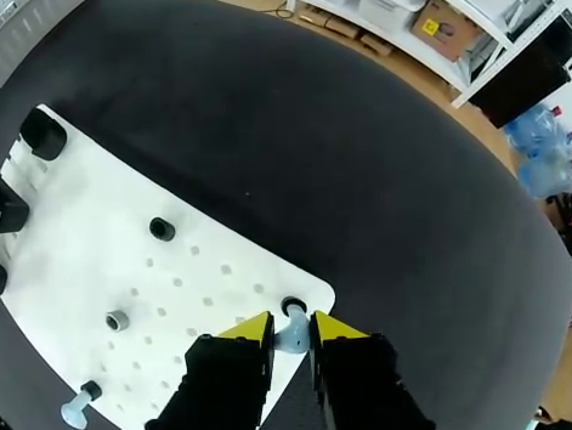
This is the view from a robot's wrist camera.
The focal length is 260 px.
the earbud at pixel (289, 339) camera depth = 3.7in.
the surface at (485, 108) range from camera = 46.0in.
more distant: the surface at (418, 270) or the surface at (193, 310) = The surface at (418, 270).
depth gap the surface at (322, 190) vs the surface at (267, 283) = 0.9in.
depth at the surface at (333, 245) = 5.7in.
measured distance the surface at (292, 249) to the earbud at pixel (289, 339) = 2.3in.
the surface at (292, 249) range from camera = 5.6in.
